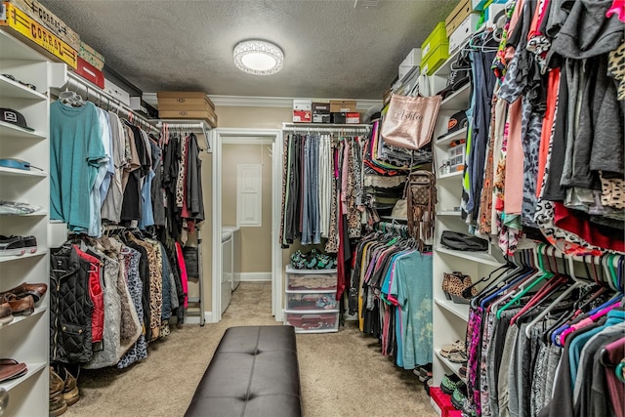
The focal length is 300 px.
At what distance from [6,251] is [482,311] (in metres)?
2.15

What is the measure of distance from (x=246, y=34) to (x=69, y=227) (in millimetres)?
1659

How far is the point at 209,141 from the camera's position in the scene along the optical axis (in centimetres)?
310

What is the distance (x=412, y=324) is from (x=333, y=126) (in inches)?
75.7

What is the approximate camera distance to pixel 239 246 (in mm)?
4891

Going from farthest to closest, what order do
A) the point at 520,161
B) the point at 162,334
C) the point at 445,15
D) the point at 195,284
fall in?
the point at 195,284 → the point at 162,334 → the point at 445,15 → the point at 520,161

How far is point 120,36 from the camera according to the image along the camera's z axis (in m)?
2.12

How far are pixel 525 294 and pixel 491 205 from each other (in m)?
0.39

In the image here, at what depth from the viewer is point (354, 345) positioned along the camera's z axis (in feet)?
8.56

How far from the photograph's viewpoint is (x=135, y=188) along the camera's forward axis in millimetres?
2262

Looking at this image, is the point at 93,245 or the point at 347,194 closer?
the point at 93,245

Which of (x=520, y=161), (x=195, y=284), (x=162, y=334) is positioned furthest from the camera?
(x=195, y=284)

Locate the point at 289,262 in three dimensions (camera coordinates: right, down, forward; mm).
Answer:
(-239, 559, 3162)

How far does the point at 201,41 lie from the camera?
85.3 inches

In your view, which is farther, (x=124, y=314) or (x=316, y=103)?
(x=316, y=103)

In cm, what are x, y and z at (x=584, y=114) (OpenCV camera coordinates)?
(63, -22, 71)

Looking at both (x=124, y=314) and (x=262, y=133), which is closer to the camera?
(x=124, y=314)

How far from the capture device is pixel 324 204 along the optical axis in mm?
2744

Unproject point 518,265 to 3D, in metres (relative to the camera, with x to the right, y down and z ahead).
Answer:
(0.92, 0.25, 1.35)

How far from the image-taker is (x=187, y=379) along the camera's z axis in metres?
2.08

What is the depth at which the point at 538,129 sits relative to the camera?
0.88 m

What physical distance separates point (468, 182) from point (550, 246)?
38 centimetres

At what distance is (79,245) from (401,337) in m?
2.12
